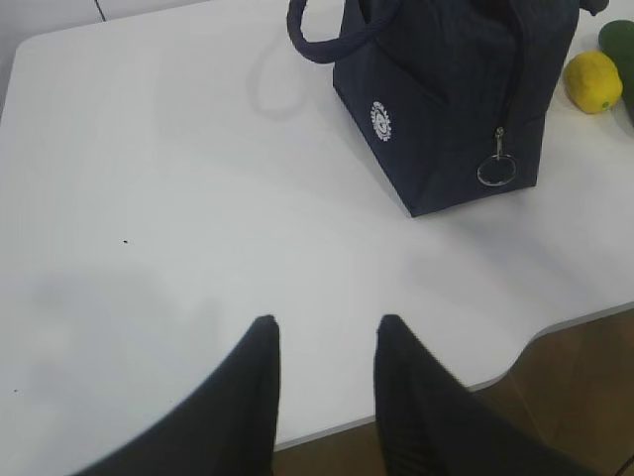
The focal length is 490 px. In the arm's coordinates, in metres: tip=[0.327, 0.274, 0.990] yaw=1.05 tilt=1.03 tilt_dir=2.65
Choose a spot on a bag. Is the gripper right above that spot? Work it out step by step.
Bag: pixel (457, 88)
Spot straight below the gripper: below the picture
Offset right in the picture ~ 0.087 m
Offset up in the picture ~ 0.231 m
Picture right, in the arm's axes = (cos(yaw), sin(yaw)) = (cos(1.05), sin(1.05)) = (0.498, 0.867)
Picture up, in the arm's axes = (-sin(yaw), cos(yaw)) = (-0.867, 0.498)
Move = offset right * picture right + offset up * picture up = 0.087 * (0.498, 0.867) + 0.231 * (-0.867, 0.498) = (-0.157, 0.190) m
New position = tip + move = (0.327, 0.274) + (-0.157, 0.190) = (0.170, 0.464) m
Distance to move = sqrt((-0.157)**2 + 0.190**2) = 0.246 m
Lined up (within 0.02 m)? 0.246 >= 0.02, so no
